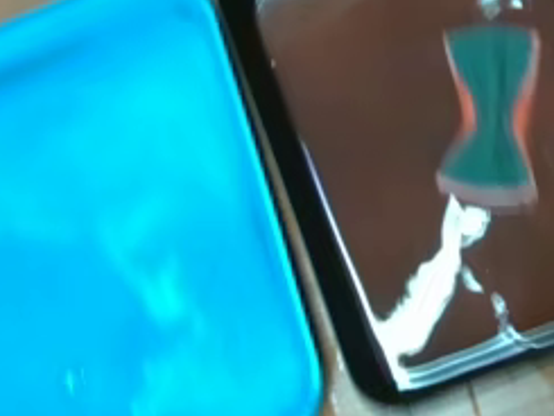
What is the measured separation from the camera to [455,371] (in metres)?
0.40

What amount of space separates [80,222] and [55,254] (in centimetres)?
2.5

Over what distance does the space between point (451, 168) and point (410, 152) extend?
2.5 centimetres

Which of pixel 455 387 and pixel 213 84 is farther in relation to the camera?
pixel 213 84

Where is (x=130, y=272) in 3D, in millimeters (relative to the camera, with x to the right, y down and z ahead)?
(-87, 39, 470)

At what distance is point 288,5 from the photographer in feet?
1.47

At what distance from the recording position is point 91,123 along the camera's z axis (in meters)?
0.49

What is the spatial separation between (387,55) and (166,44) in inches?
5.64

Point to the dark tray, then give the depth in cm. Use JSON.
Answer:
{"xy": [367, 102], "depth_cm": 42.7}

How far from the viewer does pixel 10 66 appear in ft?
1.69

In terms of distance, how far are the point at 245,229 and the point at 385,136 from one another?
0.10 metres

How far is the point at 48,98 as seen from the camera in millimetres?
503

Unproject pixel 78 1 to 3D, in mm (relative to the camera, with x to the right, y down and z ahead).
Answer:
(-123, -132, 494)

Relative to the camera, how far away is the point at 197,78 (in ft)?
1.54

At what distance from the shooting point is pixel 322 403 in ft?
1.38

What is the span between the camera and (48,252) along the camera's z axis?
490 millimetres
